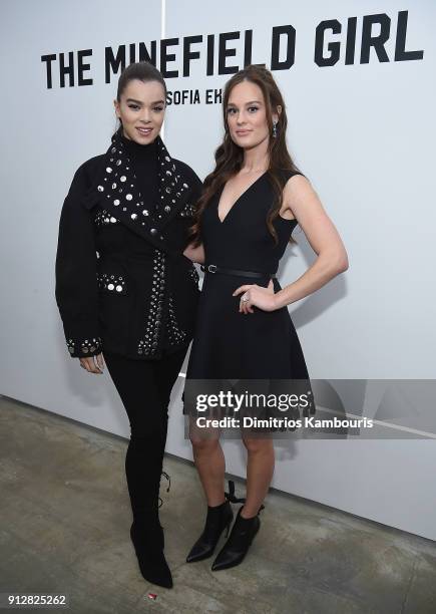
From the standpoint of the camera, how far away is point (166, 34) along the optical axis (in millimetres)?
2213

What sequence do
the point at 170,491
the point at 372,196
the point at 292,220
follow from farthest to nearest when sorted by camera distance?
the point at 170,491, the point at 372,196, the point at 292,220

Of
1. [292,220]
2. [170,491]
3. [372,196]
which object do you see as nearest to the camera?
[292,220]

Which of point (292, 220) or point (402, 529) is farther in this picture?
point (402, 529)

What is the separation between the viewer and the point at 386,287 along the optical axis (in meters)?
1.95

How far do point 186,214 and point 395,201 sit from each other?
76 centimetres

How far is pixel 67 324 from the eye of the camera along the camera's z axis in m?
1.60

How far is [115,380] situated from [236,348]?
403 millimetres

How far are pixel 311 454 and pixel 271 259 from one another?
1033 millimetres

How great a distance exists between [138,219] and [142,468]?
2.60 ft

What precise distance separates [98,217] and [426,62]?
46.4 inches

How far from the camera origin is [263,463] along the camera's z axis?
1838mm

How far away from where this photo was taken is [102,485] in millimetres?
2383

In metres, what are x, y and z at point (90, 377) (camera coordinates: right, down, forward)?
(-0.69, 0.38, 2.84)

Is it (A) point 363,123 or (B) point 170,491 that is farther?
(B) point 170,491

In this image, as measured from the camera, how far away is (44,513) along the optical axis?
2160 mm

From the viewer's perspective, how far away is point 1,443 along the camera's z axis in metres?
2.72

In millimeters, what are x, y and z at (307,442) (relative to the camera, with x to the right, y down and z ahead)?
(387, 589, 2268)

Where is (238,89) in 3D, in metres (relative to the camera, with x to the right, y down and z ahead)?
(0.06, -0.65, 1.57)

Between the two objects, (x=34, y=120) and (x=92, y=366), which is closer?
(x=92, y=366)

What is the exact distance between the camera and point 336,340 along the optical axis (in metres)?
2.11

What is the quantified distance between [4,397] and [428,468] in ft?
8.35

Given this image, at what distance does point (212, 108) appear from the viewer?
217 centimetres
